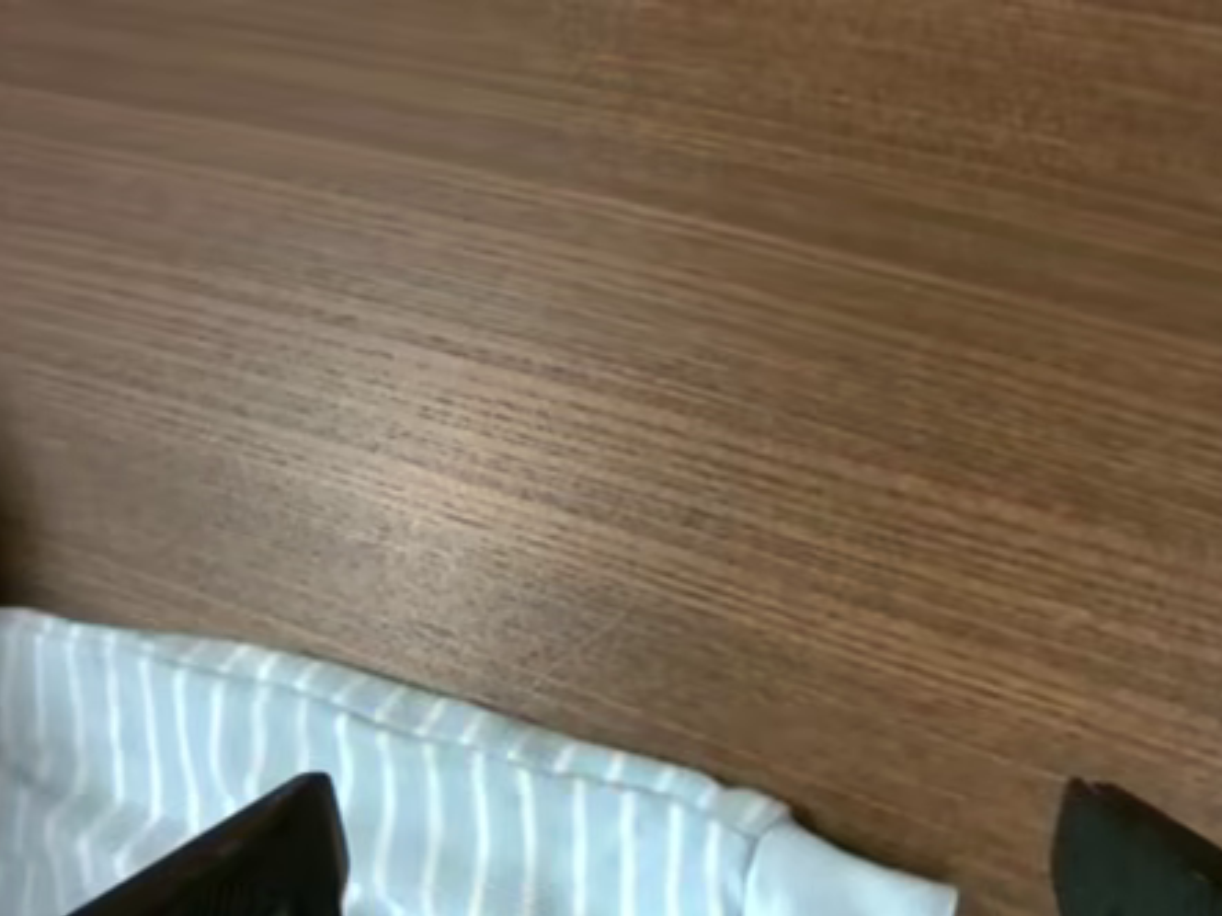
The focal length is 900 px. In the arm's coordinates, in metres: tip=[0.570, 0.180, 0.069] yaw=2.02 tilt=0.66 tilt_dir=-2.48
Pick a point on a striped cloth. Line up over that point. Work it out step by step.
Striped cloth: pixel (566, 870)
Spot straight below the gripper: (786, 765)
Error right in the picture ≈ -0.042 m
Error up in the picture ≈ -0.020 m
Picture right, in the arm's axes = (cos(yaw), sin(yaw)) = (cos(2.02), sin(2.02)) = (-0.434, 0.901)
Picture up, in the arm's axes = (-sin(yaw), cos(yaw)) = (-0.901, -0.434)
Move = error right × picture right + error up × picture up = -0.042 × (-0.434, 0.901) + (-0.020) × (-0.901, -0.434) = (0.036, -0.029) m
New position = tip + move = (0.570, 0.180) + (0.036, -0.029) = (0.606, 0.151) m
Distance to move = √(0.036² + (-0.029)²) = 0.046 m
Lined up to begin with (within 0.02 m)? 0.046 ≥ 0.02, so no
